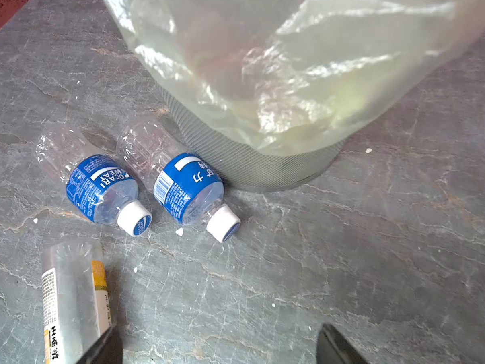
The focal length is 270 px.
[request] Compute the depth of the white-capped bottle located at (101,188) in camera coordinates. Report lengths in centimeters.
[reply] 28.0
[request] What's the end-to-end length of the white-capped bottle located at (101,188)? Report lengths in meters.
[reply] 0.164
